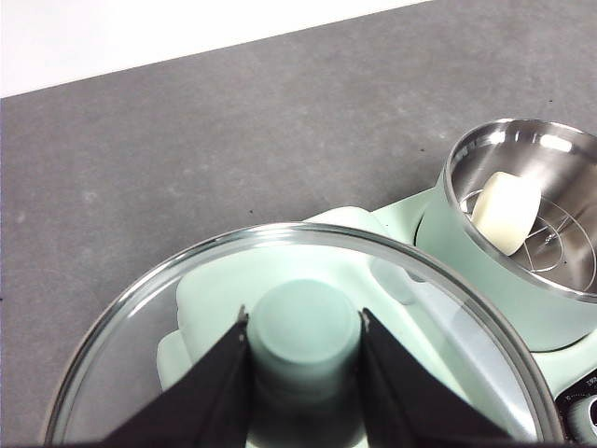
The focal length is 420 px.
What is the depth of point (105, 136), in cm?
48.5
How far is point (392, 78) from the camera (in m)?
0.586
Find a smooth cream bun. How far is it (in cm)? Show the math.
Location: (506, 211)
Edge pixels: (478, 198), (533, 222)
Span in pixels = √((533 − 478)² + (222 − 198)²) = 60 px
True span ≈ 4.1 cm
Distance = focal length × true span ÷ span in pixels = 420 × 4.1 ÷ 60 = 28.7 cm
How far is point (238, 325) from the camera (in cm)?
11.0
